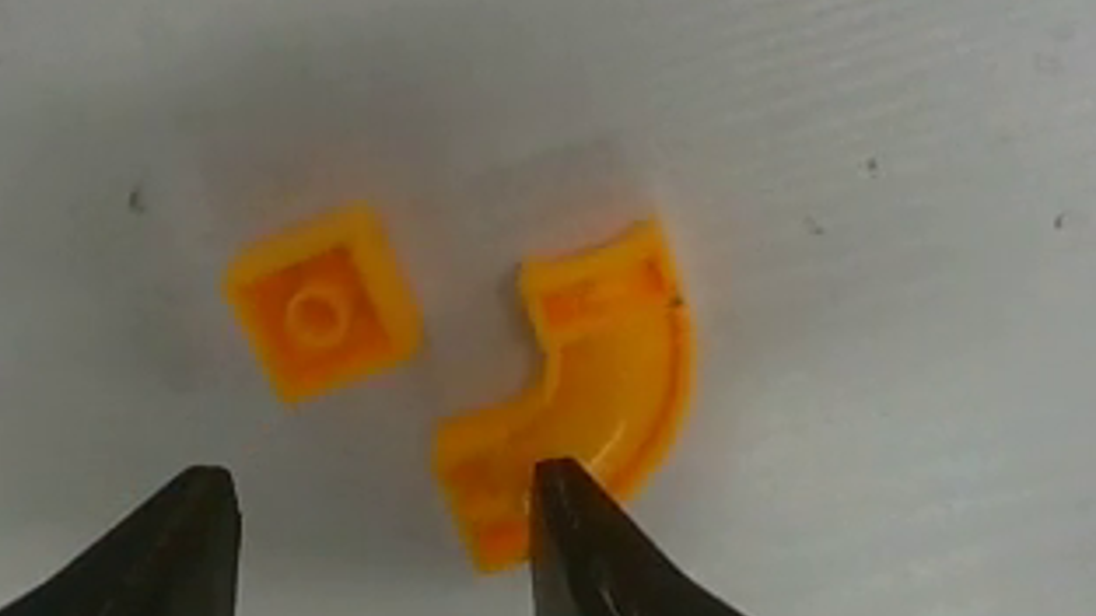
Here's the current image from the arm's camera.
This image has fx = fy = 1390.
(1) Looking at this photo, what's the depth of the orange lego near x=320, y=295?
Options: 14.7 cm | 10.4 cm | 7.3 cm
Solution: 14.7 cm
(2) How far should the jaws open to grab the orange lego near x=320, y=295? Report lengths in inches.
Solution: 0.7 in
